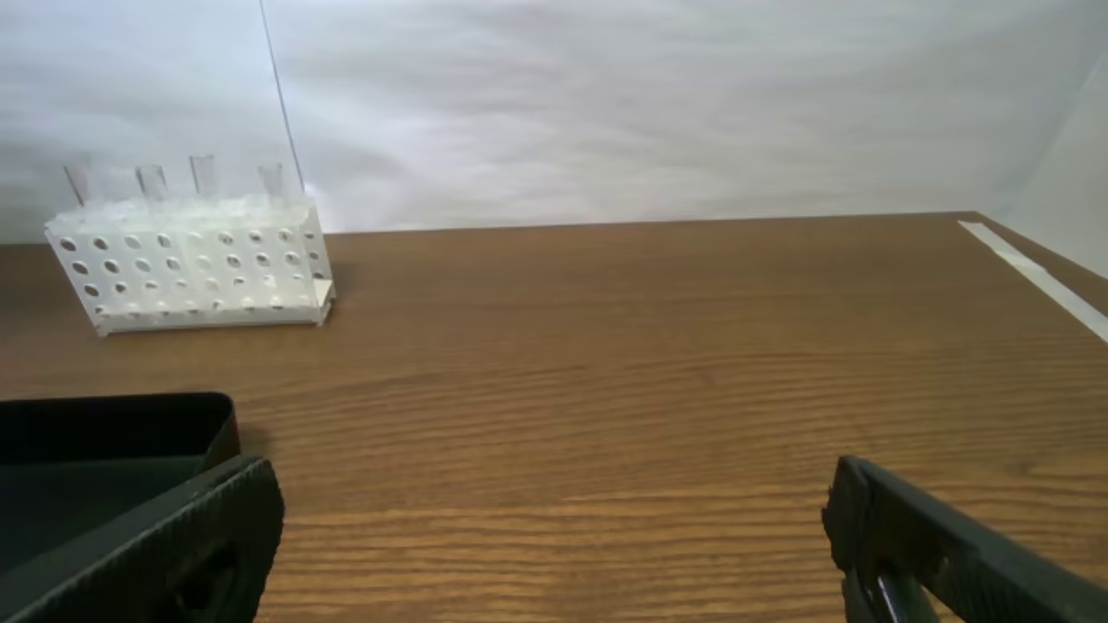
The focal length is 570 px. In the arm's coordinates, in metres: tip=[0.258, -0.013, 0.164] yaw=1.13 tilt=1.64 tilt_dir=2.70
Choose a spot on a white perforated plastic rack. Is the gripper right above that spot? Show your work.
White perforated plastic rack: pixel (179, 262)
Going straight down, the gripper lands: below the picture
Error right in the picture ≈ -0.299 m
Error up in the picture ≈ 0.291 m
Picture right, in the arm's axes = (cos(yaw), sin(yaw)) = (cos(1.13), sin(1.13)) = (0.427, 0.904)
Picture up, in the arm's axes = (-sin(yaw), cos(yaw)) = (-0.904, 0.427)
Move = error right * picture right + error up * picture up = -0.299 * (0.427, 0.904) + 0.291 * (-0.904, 0.427) = (-0.391, -0.146) m
New position = tip + move = (0.258, -0.013) + (-0.391, -0.146) = (-0.133, -0.159) m
Length of the move = sqrt((-0.391)^2 + (-0.146)^2) = 0.417 m
Lined up (within 0.02 m)? 0.417 >= 0.02, so no
